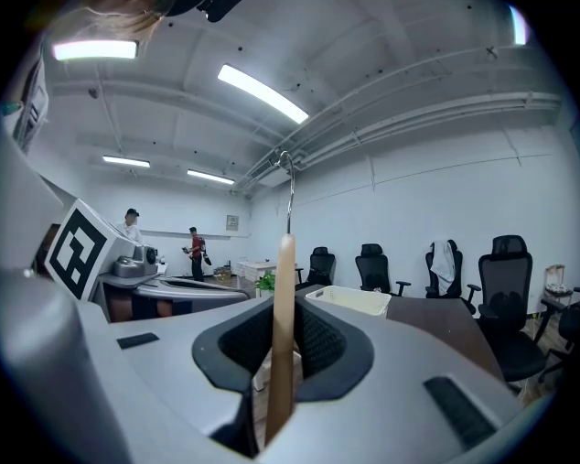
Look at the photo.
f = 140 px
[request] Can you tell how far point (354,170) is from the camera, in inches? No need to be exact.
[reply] I'd say 92 inches.
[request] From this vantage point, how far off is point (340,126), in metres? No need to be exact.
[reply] About 2.24 metres from the camera.
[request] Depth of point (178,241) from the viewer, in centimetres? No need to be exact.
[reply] Around 365 centimetres.
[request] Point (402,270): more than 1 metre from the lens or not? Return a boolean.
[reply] True
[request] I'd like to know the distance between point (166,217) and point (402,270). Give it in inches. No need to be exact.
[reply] Around 225 inches, point to point.
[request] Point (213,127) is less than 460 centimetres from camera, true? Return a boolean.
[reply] True
